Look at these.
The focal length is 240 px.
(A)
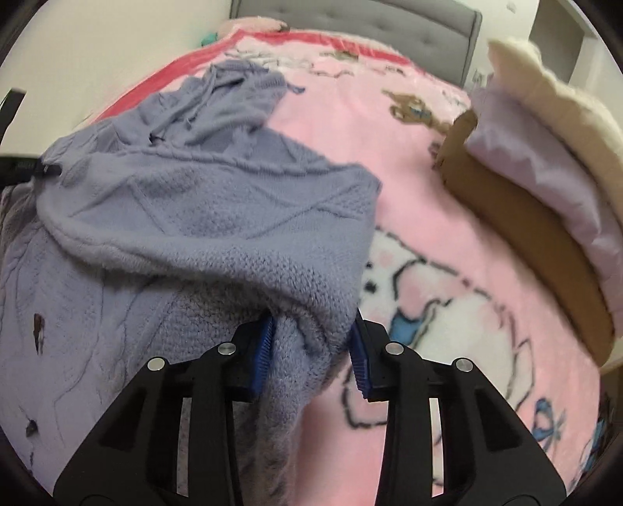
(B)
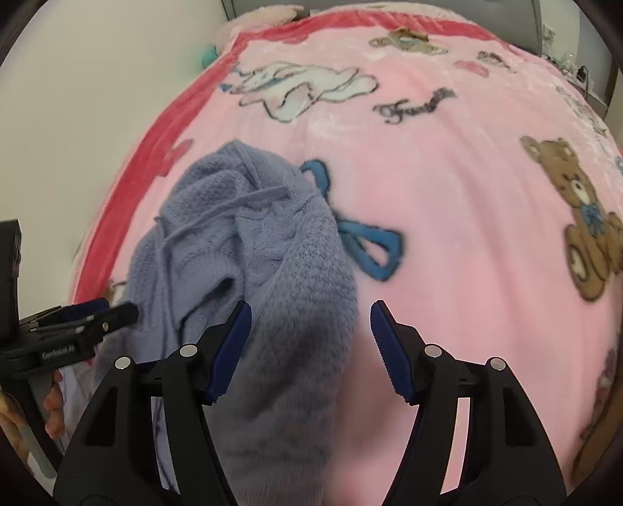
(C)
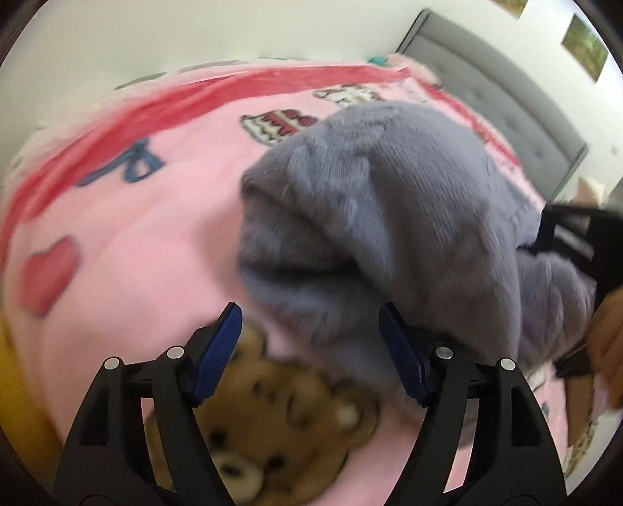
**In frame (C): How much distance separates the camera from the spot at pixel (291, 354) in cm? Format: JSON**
{"result_cm": 13.7}

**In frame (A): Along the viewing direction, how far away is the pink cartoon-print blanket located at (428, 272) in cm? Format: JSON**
{"result_cm": 22.1}

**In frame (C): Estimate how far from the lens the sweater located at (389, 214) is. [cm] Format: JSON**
{"result_cm": 9.1}

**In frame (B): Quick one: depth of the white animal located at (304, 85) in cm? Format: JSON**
{"result_cm": 33.0}

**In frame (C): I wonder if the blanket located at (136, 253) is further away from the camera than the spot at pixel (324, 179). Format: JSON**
{"result": true}

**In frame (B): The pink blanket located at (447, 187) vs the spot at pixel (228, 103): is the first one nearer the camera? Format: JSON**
{"result": true}

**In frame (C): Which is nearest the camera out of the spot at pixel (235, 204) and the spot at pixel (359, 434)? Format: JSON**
{"result": "spot at pixel (359, 434)"}

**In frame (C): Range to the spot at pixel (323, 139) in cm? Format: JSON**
{"result_cm": 9.8}

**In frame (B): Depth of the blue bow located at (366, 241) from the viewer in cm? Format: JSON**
{"result_cm": 18.4}

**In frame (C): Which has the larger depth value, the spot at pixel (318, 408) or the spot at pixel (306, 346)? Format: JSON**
{"result": "spot at pixel (306, 346)"}

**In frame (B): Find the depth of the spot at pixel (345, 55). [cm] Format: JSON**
{"result_cm": 37.3}

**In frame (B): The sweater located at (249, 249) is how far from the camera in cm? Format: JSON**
{"result_cm": 16.5}

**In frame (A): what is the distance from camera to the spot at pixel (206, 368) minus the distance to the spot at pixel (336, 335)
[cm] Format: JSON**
{"result_cm": -3.1}

